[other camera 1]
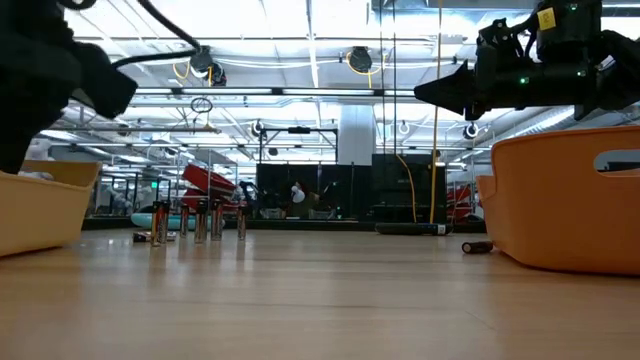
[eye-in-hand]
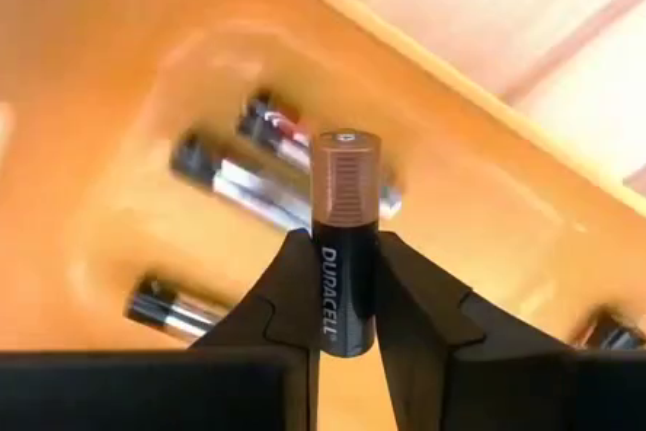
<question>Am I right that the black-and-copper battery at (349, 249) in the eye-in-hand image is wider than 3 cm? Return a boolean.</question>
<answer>false</answer>
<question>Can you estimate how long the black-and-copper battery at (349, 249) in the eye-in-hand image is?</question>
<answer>Roughly 4.5 cm.</answer>
